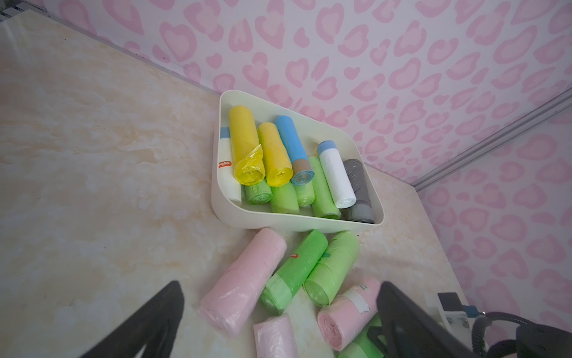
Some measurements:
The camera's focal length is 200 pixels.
Without any mirroring error, which side of the gripper does the pale pink roll at [227, 305] show up on in the camera image, left or right?
Left
To extend this photo's scene beyond the gripper, continuing away from the pale pink roll at [227, 305], should I add canvas on the right or left edge?
Right
Sideways bump of the yellow roll at [247, 148] with the gripper: leading edge is left or right, camera view?
Left
If the left side of the image is trimmed away right up to the gripper, is the yellow roll at [247, 148] removed?
Yes
